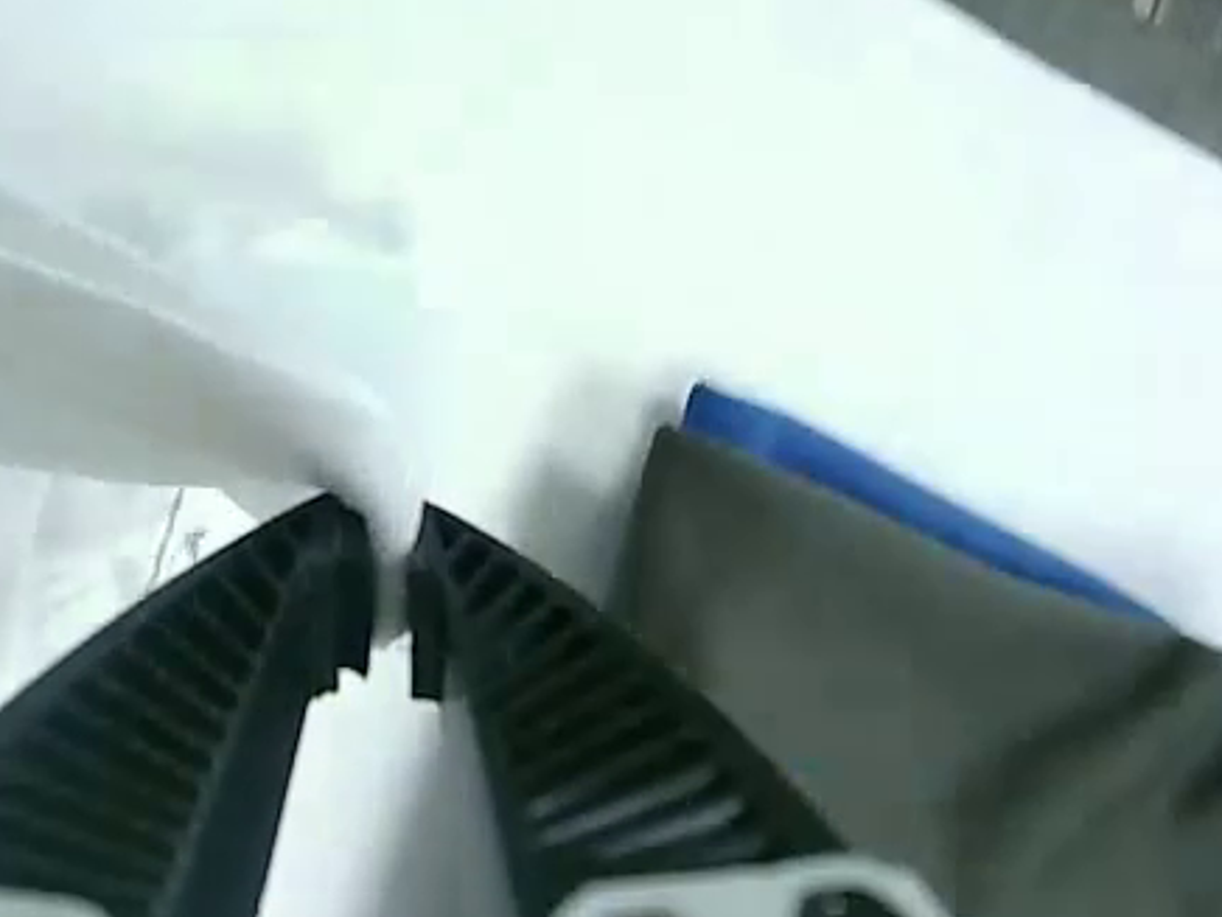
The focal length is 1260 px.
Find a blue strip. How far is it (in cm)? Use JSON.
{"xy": [867, 480], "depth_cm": 24.5}
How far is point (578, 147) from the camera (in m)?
0.27
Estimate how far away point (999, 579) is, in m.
0.23
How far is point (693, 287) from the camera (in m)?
0.27
